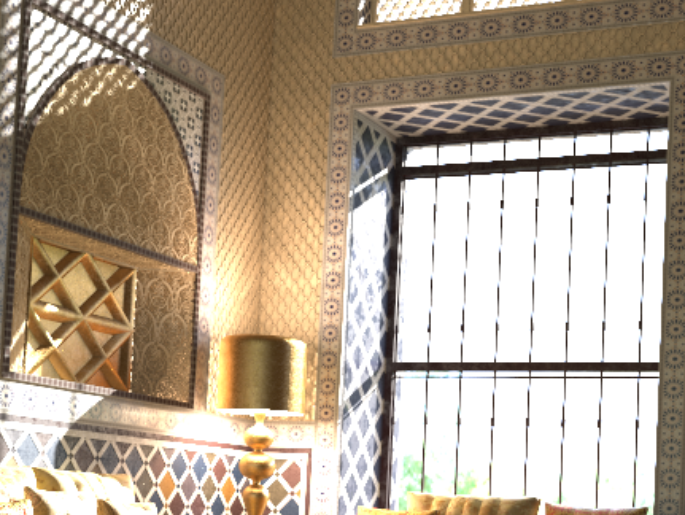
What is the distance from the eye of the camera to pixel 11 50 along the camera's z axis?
9.88 m

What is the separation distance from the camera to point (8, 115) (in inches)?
386

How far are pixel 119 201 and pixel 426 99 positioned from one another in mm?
3042

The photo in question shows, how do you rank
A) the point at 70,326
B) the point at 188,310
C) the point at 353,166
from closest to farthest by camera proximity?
1. the point at 70,326
2. the point at 188,310
3. the point at 353,166

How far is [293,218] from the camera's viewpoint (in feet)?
42.2

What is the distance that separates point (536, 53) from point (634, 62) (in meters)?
0.86

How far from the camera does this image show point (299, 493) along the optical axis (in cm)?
1234

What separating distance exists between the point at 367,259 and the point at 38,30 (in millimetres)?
3992

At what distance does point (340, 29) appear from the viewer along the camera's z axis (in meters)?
13.0

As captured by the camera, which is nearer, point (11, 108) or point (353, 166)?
point (11, 108)

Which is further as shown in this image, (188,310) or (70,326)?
(188,310)

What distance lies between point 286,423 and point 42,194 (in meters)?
3.50

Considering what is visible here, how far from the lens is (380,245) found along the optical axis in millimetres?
13237

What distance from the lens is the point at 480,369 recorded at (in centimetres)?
1283

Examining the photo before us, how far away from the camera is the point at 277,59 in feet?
43.5

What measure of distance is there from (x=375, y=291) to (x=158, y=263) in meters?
2.42

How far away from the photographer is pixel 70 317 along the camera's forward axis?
35.2 ft

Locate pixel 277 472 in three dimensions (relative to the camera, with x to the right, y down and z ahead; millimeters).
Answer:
(-584, 1919, 12465)

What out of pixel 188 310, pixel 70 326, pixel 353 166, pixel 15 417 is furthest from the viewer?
pixel 353 166

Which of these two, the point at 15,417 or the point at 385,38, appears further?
the point at 385,38

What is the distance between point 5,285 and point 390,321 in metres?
4.59

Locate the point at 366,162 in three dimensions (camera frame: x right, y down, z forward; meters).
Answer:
(0.22, -0.84, 13.00)

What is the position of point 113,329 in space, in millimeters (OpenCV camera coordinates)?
(-1823, 578, 11237)
